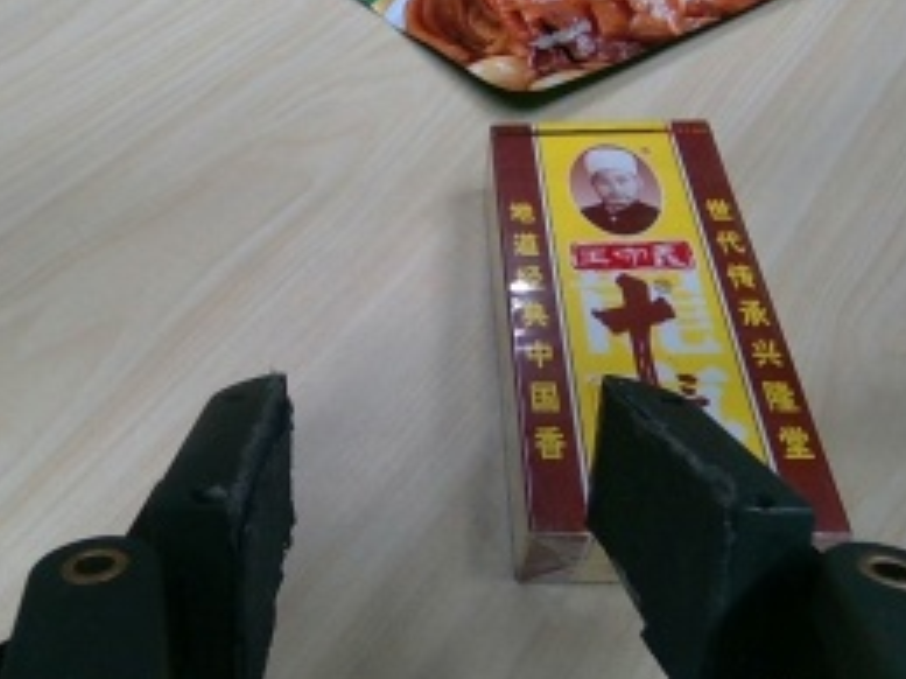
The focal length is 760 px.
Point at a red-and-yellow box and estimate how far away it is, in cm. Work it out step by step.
Location: (631, 292)
Edge pixels: (504, 356), (780, 337)
Apparent size = √((780 - 504)² + (356 - 337)²) = 277 px
Actual size ≈ 5.8 cm
Distance from the camera = focal length × actual size / apparent size = 760 × 5.8 / 277 = 15.9 cm
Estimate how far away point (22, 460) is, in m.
0.18
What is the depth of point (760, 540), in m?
0.07
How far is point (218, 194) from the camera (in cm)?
22.8
